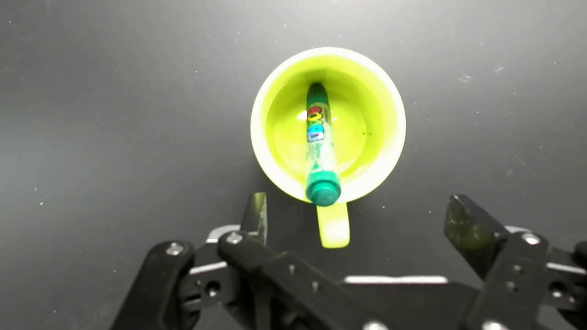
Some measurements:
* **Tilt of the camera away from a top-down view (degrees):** 3°
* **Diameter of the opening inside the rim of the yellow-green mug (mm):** 79 mm
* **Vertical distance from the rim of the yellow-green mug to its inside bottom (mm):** 94 mm
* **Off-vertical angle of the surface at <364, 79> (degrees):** 2°
